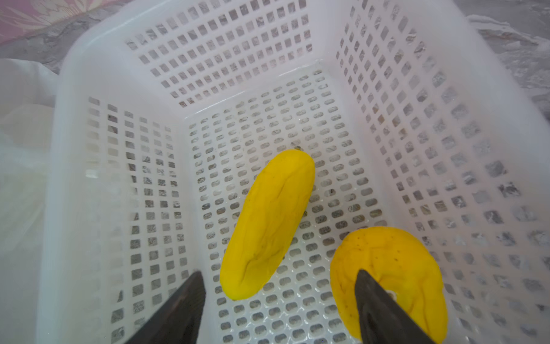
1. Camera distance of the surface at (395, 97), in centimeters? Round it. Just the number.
15
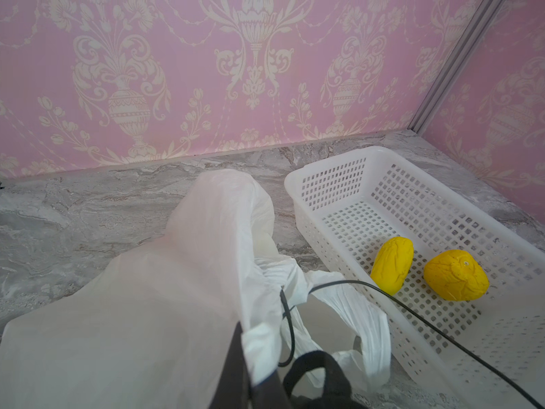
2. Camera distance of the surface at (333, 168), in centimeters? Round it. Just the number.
45
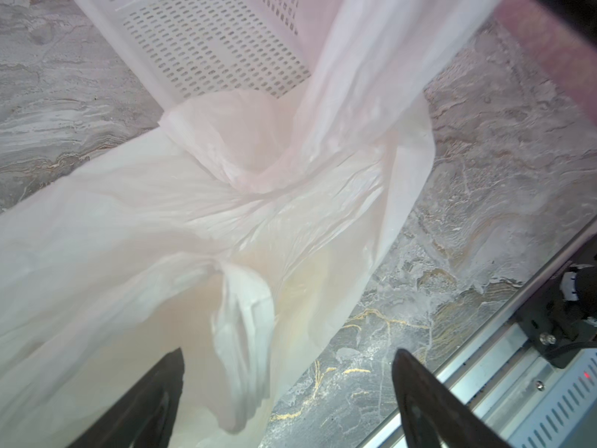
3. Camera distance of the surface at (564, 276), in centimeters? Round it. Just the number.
34
